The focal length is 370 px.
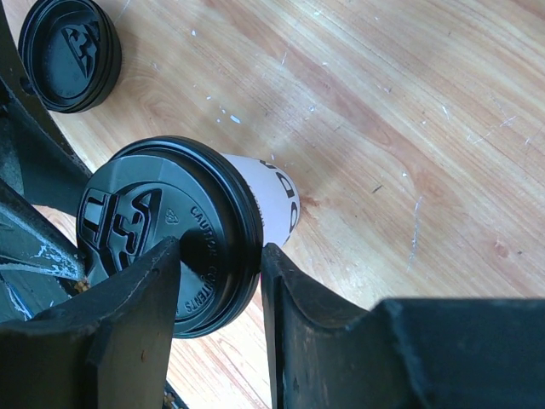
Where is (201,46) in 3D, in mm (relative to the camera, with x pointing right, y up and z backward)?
(-51, 113, -256)

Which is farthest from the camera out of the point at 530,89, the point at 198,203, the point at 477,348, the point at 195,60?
the point at 195,60

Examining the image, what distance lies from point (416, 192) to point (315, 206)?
0.199ft

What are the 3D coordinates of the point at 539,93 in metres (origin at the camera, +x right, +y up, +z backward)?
(0.133, 0.056, -0.196)

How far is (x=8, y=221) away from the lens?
0.138m

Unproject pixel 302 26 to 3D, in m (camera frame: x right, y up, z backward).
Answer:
(0.018, 0.111, -0.231)

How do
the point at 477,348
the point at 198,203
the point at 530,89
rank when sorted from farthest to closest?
the point at 530,89, the point at 198,203, the point at 477,348

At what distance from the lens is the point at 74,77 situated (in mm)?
277

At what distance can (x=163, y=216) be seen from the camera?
5.69 inches

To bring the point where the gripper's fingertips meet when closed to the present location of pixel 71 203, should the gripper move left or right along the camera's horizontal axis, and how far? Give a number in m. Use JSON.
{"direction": "left", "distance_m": 0.085}

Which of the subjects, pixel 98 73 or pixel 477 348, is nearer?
pixel 477 348

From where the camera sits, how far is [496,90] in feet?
0.662

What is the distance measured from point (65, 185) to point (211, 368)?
19.3cm

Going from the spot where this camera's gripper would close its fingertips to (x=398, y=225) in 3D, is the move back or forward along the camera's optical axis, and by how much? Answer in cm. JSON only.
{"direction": "forward", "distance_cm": 8.0}

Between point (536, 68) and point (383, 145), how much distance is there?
79 mm

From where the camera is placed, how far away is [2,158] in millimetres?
169

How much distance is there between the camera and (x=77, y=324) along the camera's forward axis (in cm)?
6.1

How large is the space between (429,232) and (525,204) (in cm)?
4.8

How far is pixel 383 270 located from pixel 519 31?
0.144 meters

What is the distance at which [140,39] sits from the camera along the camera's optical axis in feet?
0.895

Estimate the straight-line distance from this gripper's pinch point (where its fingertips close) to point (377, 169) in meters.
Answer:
0.122

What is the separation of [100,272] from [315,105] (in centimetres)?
16.0

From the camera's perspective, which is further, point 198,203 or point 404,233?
point 404,233

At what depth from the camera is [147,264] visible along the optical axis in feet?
0.353

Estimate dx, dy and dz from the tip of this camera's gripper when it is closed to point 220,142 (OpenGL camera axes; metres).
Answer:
(-0.016, 0.062, -0.114)

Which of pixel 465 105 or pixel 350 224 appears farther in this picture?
pixel 350 224

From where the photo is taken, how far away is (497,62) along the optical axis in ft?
0.656
